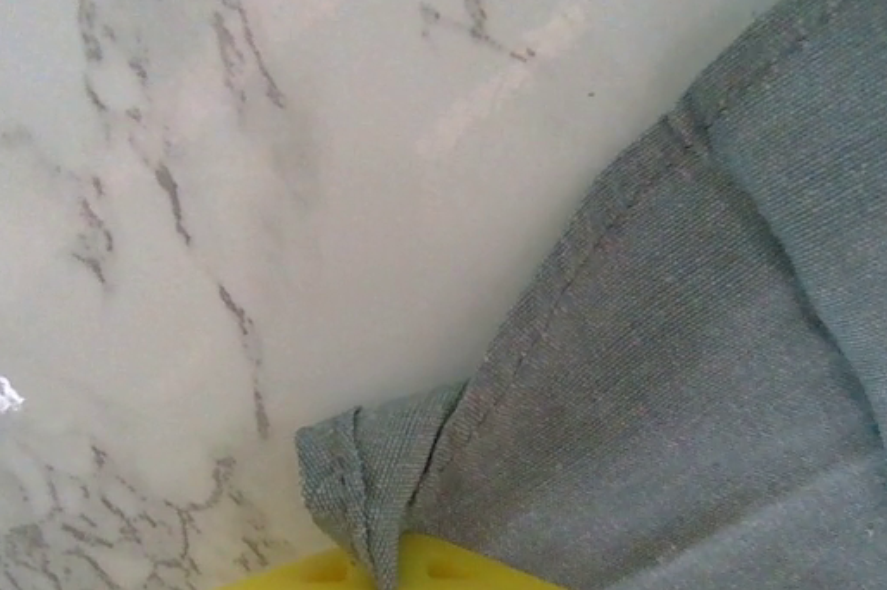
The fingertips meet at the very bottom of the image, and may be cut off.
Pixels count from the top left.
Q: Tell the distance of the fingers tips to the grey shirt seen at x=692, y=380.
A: 2 inches
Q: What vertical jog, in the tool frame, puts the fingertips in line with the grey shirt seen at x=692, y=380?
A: up: 1 inch
